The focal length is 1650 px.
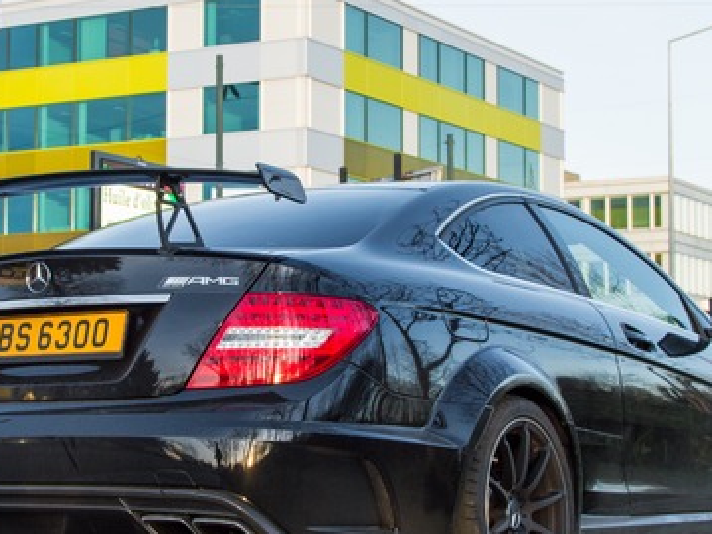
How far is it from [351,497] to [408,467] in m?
0.20

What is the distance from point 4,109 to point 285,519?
5167cm

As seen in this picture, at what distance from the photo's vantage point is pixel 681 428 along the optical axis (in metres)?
6.29

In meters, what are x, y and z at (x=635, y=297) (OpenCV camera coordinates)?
(1.12, 0.12, 6.55)

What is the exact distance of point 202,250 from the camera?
469 cm

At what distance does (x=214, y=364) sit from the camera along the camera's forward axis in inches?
177

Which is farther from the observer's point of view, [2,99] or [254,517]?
[2,99]

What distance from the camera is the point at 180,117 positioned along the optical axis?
50.6m

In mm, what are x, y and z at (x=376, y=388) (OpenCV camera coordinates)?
(58, 336, 4558)

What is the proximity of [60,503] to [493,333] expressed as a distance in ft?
4.72

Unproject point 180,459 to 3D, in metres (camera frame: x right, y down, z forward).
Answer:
(-0.46, 0.51, 4.38)

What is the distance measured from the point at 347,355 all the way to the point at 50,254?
3.23 ft

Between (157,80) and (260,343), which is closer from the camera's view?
(260,343)

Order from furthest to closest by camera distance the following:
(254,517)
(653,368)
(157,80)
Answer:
(157,80) → (653,368) → (254,517)

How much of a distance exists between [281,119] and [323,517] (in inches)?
1764

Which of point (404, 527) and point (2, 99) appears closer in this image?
point (404, 527)

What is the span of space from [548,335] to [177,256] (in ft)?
4.61

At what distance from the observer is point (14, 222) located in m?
51.7

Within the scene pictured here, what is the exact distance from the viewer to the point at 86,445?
4499 mm

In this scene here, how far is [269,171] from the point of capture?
472 cm

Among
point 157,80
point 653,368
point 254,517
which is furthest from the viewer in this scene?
point 157,80

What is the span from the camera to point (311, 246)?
499cm

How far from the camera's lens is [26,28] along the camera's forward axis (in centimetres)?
5347
